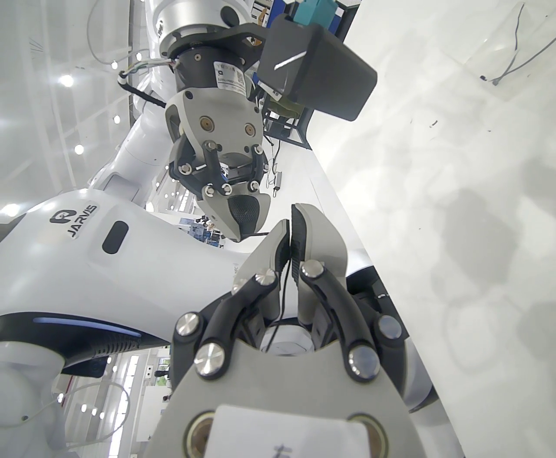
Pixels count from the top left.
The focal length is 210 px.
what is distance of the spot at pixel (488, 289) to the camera Its depth is about 18.7 cm.
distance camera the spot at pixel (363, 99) Maybe 12.3 cm.
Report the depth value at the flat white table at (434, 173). I'd say 26.4 cm.
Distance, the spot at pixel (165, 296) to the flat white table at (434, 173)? Around 45.4 cm.
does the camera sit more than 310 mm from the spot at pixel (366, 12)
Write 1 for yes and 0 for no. 1
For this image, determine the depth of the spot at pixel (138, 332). Roughly 33.0 cm from the viewpoint.
